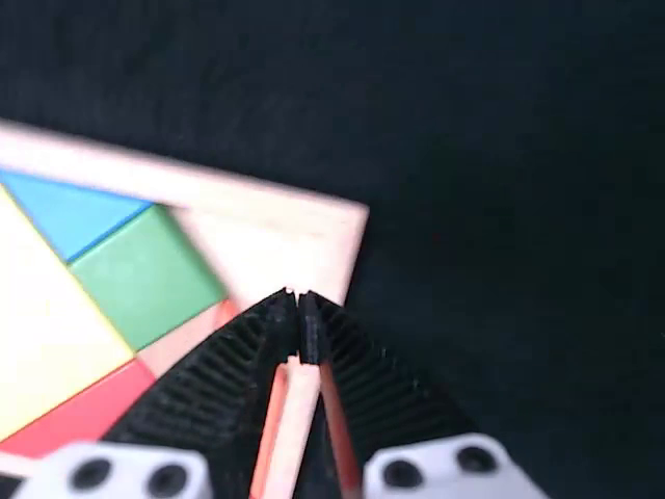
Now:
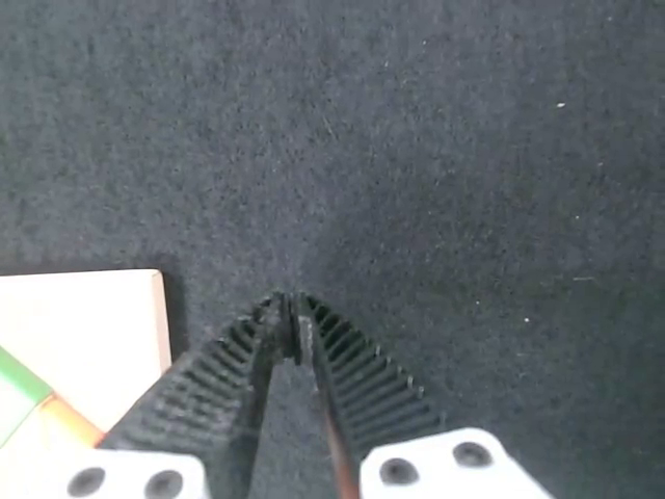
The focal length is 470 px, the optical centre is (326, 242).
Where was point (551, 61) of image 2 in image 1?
out of view
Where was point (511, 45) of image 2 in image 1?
out of view
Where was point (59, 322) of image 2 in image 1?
[239, 231]
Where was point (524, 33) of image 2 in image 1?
out of view
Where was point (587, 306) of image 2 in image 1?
out of view
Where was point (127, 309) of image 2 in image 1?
[308, 234]
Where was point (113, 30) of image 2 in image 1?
out of view
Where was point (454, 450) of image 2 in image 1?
on the gripper
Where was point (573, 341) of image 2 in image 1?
out of view
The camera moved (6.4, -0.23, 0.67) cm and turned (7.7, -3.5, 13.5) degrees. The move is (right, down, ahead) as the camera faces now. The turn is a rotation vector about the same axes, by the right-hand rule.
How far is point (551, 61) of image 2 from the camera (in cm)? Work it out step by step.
Same point in image 1: out of view, so can't triangulate
Depth by eye: about 13.0 cm
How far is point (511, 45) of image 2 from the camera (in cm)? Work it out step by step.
Same point in image 1: out of view, so can't triangulate
Depth by eye: about 13.0 cm
